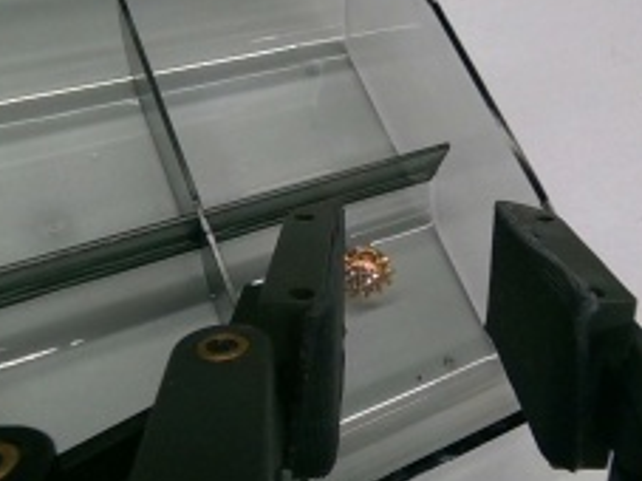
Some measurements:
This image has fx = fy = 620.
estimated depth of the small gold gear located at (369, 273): 5.9 inches
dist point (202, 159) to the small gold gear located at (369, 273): 2.0 inches
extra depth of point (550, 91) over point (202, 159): 1.2 inches
